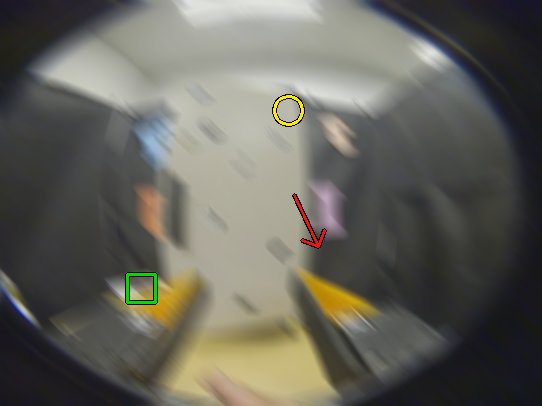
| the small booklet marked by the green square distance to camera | 548 millimetres |
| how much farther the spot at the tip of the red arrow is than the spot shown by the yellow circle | 541 millimetres |
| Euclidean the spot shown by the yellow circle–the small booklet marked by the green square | 907 millimetres |
